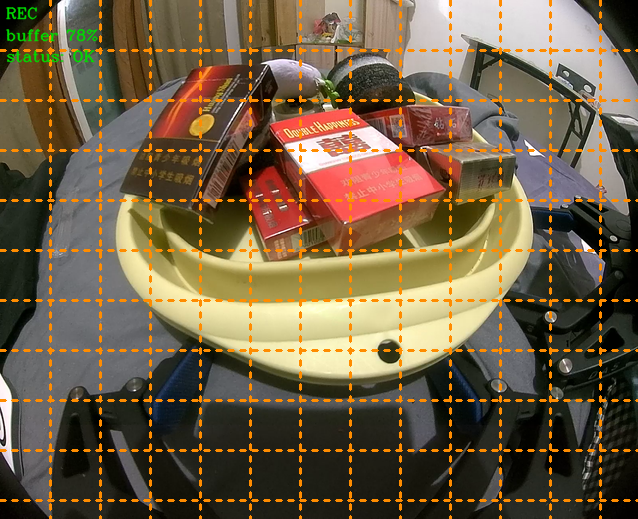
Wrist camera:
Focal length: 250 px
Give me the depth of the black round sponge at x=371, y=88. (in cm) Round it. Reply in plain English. The camera is 15 centimeters from the black round sponge at x=371, y=88.
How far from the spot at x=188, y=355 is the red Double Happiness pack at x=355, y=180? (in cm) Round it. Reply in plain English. Best guess: 11 centimeters.
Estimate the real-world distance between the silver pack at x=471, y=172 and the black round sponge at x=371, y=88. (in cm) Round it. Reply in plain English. Estimated: 11 centimeters.
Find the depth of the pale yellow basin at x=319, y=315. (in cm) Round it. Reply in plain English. 8 centimeters.
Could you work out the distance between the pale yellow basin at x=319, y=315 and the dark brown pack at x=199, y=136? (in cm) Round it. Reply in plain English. It's about 10 centimeters.
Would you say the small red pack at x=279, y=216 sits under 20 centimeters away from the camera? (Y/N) Y
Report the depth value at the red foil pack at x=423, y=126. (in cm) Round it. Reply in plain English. The camera is 12 centimeters from the red foil pack at x=423, y=126.
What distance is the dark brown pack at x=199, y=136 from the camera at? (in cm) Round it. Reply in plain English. It's roughly 10 centimeters from the lens.
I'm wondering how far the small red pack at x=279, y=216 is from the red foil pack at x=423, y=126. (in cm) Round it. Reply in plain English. About 10 centimeters, straight-line.
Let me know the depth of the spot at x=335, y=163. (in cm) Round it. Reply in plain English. Around 11 centimeters.
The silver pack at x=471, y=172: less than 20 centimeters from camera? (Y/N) Y
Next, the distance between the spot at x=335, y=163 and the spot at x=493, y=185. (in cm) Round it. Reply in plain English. Roughly 9 centimeters in a straight line.
